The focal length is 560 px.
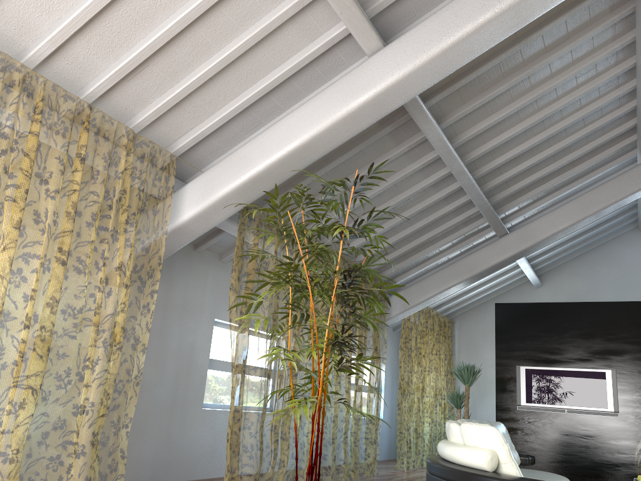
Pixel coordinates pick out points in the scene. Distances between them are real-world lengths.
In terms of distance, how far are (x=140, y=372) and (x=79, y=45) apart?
5675mm

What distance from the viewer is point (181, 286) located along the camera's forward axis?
5.53 m

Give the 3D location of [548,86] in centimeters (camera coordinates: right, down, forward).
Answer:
(217, -147, 530)

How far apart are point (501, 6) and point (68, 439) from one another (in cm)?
772

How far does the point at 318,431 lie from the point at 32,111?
26.2 feet

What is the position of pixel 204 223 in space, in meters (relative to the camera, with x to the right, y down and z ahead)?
(-0.93, -0.13, 4.44)

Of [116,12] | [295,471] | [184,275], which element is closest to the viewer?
[116,12]

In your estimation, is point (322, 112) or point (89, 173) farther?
point (89, 173)

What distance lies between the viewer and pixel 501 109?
5.46 meters

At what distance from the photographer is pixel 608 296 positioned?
963cm

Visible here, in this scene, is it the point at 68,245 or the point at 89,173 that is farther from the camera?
the point at 68,245

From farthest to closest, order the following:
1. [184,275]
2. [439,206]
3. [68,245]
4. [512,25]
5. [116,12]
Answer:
1. [68,245]
2. [439,206]
3. [184,275]
4. [512,25]
5. [116,12]

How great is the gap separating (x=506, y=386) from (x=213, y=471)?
15.6 ft

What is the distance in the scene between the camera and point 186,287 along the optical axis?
220 inches

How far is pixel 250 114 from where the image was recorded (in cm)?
440

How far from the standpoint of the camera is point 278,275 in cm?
361

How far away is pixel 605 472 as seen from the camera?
7.53 metres

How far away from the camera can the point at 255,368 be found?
8766mm

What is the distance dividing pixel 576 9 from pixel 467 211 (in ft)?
9.98

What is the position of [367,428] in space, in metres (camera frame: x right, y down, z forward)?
(1.22, 4.86, 14.35)

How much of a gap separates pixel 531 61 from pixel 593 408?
5204mm

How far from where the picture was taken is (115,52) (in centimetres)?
355

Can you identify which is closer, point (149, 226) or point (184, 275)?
point (184, 275)
